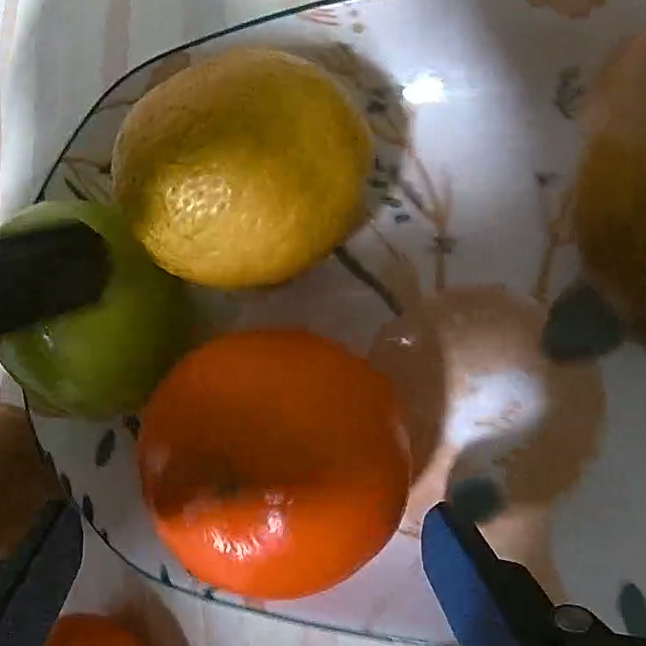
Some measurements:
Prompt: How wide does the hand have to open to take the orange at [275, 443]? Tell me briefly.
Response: Close to 5.8 cm.

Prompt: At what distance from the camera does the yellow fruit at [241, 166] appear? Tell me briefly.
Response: 9.6 cm from the camera.

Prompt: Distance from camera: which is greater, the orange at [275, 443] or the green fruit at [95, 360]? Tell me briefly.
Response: It's the green fruit.

